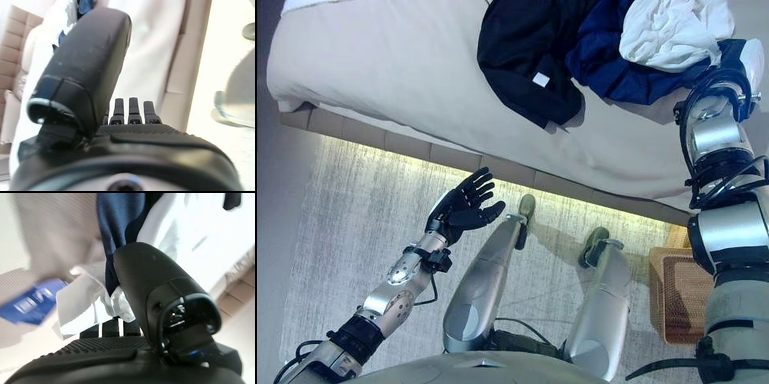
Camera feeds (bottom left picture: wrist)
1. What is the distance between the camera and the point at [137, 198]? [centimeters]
13.4 centimeters
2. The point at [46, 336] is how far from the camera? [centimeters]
28.8 centimeters
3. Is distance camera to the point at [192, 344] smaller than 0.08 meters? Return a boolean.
true
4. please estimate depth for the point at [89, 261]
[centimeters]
21.0 centimeters
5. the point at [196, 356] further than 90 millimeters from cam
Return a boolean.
false
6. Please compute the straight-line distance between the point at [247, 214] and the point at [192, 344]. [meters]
0.541 meters
